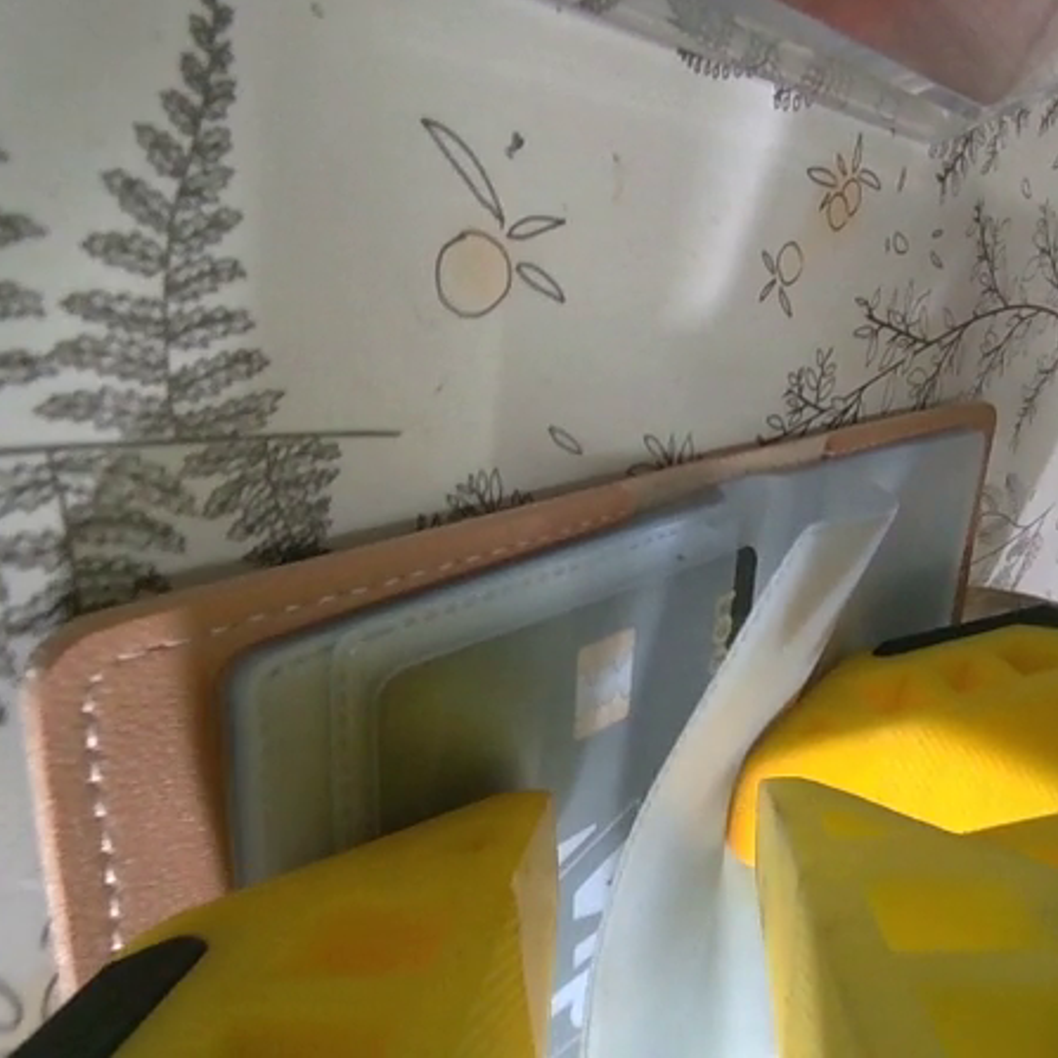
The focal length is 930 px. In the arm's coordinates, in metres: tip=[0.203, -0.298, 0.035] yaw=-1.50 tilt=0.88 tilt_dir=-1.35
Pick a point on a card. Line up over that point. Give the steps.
Card: pixel (585, 692)
Where the gripper would land: (565, 778)
Gap right in the picture ≈ 0.004 m
Gap up in the picture ≈ 0.010 m
Picture right, in the arm's axes = (cos(yaw), sin(yaw)) = (cos(-1.50), sin(-1.50)) = (0.071, -0.997)
Picture up, in the arm's axes = (-sin(yaw), cos(yaw)) = (0.997, 0.071)
Move = gap right × picture right + gap up × picture up = 0.004 × (0.071, -0.997) + 0.010 × (0.997, 0.071) = (0.010, -0.003) m
Target = tip + move = (0.203, -0.298) + (0.010, -0.003) = (0.213, -0.301) m
Length of the move = √(0.010² + (-0.003)²) = 0.010 m
Lined up already (within 0.02 m)? 0.010 < 0.02, so yes
